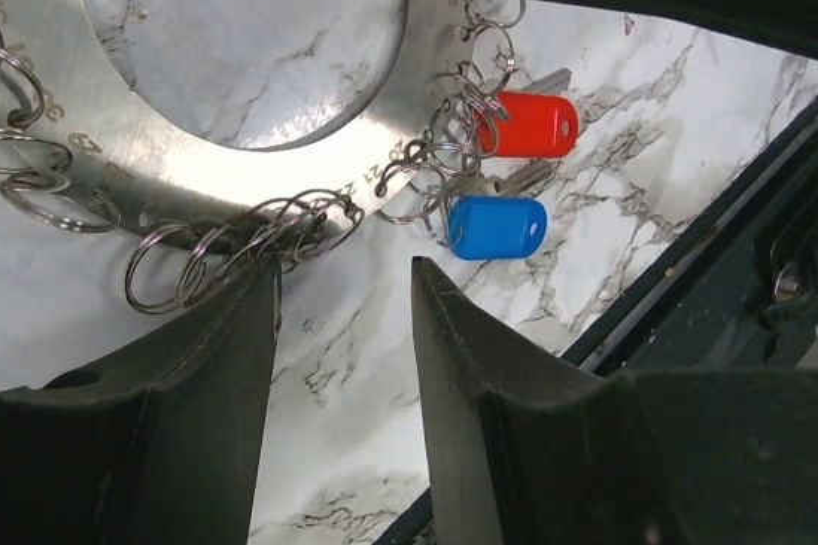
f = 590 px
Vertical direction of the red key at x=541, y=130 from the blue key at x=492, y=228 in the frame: up
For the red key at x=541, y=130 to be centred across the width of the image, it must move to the left.
